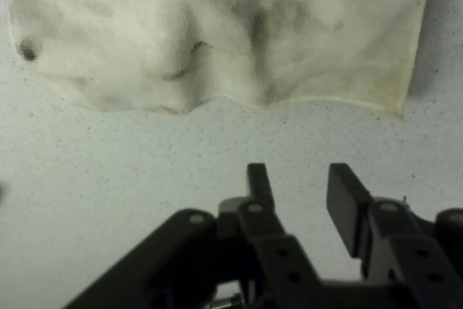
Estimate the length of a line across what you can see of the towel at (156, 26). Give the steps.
Physical size: about 30.6 cm
Endpoints: (9, 26), (420, 26)
Size in the image = 420 - 9 = 411 px
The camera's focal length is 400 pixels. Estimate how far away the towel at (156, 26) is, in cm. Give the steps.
Distance = focal length * physical size / size in the image = 400 * 30.6 / 411 = 29.8 cm
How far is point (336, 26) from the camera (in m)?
0.291
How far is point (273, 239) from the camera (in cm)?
10.4
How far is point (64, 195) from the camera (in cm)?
43.7
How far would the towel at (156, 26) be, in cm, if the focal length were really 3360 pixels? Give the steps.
Distance = focal length * physical size / size in the image = 3360 * 30.6 / 411 = 250.2 cm
